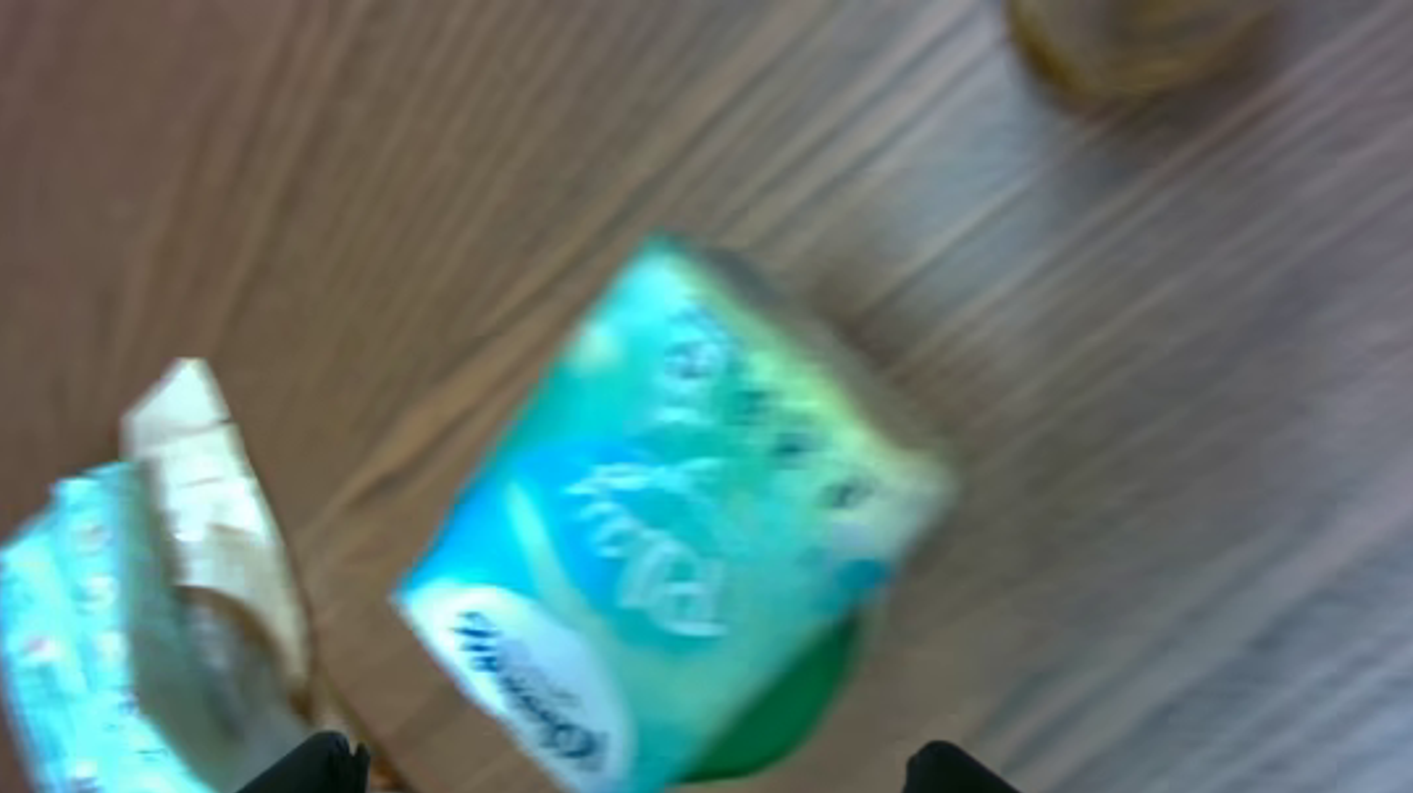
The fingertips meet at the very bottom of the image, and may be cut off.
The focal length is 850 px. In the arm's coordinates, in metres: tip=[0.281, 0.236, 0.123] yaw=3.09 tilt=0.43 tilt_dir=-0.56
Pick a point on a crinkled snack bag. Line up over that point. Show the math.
Crinkled snack bag: at (713, 484)
Spot straight below the gripper: (715, 696)
Error right in the image ≈ -0.001 m
Error up in the image ≈ 0.029 m
Image right, in the arm's axes = (cos(yaw), sin(yaw)) = (cos(3.09), sin(3.09)) = (-0.999, 0.052)
Image up, in the arm's axes = (-sin(yaw), cos(yaw)) = (-0.052, -0.999)
Move = error right * image right + error up * image up = -0.001 * (-0.999, 0.052) + 0.029 * (-0.052, -0.999) = (-0.001, -0.029) m
New position = tip + move = (0.281, 0.236) + (-0.001, -0.029) = (0.280, 0.207) m
Length of the move = sqrt((-0.001)^2 + (-0.029)^2) = 0.029 m
Lined up to begin with (within 0.02 m)? 0.029 >= 0.02, so no
